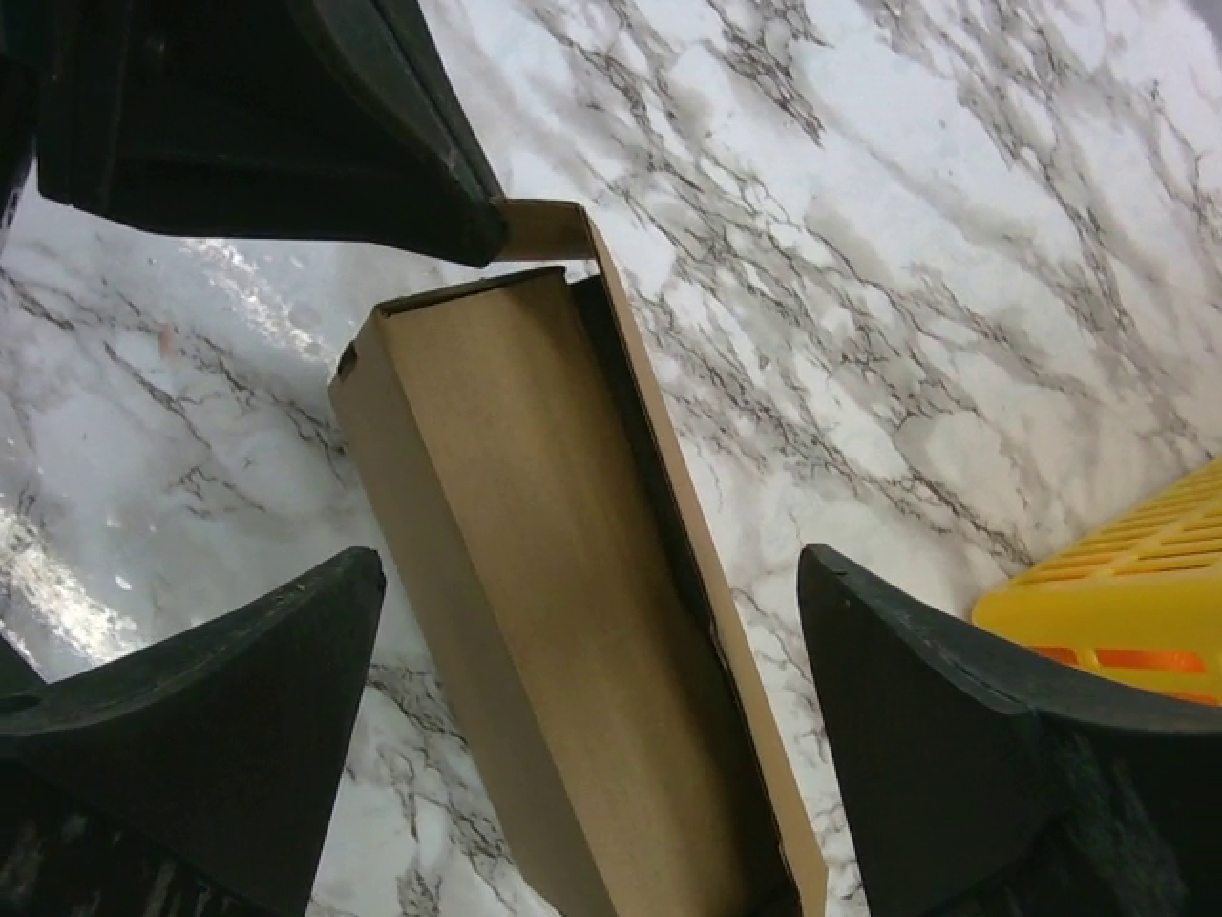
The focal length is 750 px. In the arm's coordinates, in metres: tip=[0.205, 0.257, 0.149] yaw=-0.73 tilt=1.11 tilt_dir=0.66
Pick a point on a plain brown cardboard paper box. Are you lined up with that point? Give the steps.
Plain brown cardboard paper box: at (499, 402)
Where the gripper would land if lowered vertically: (551, 570)
Offset right in the picture ≈ -0.013 m
Offset up in the picture ≈ 0.039 m
Picture right, in the arm's axes = (cos(yaw), sin(yaw)) = (cos(-0.73), sin(-0.73)) = (0.745, -0.667)
Picture up, in the arm's axes = (-sin(yaw), cos(yaw)) = (0.667, 0.745)
Move = offset right × picture right + offset up × picture up = -0.013 × (0.745, -0.667) + 0.039 × (0.667, 0.745) = (0.016, 0.038) m
New position = tip + move = (0.205, 0.257) + (0.016, 0.038) = (0.221, 0.295) m
Distance to move = √(0.016² + 0.038²) = 0.041 m
Lined up (within 0.02 m)? 0.041 ≥ 0.02, so no
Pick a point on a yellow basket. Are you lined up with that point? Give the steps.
Yellow basket: at (1127, 606)
Where the gripper would land if lowered vertically: (551, 570)
Offset right in the picture ≈ 0.208 m
Offset up in the picture ≈ -0.009 m
Picture right, in the arm's axes = (cos(yaw), sin(yaw)) = (cos(-0.73), sin(-0.73)) = (0.745, -0.667)
Picture up, in the arm's axes = (-sin(yaw), cos(yaw)) = (0.667, 0.745)
Move = offset right × picture right + offset up × picture up = 0.208 × (0.745, -0.667) + (-0.009) × (0.667, 0.745) = (0.149, -0.145) m
New position = tip + move = (0.205, 0.257) + (0.149, -0.145) = (0.354, 0.112) m
Distance to move = √(0.149² + (-0.145)²) = 0.208 m
Lined up (within 0.02 m)? 0.208 ≥ 0.02, so no
